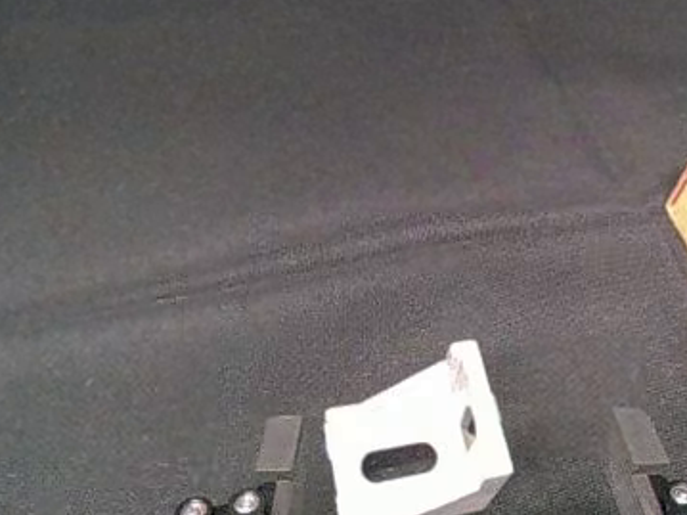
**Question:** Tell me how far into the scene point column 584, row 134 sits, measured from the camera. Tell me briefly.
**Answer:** Point column 584, row 134 sits 0.287 m from the camera.

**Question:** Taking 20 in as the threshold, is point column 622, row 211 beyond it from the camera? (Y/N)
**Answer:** N

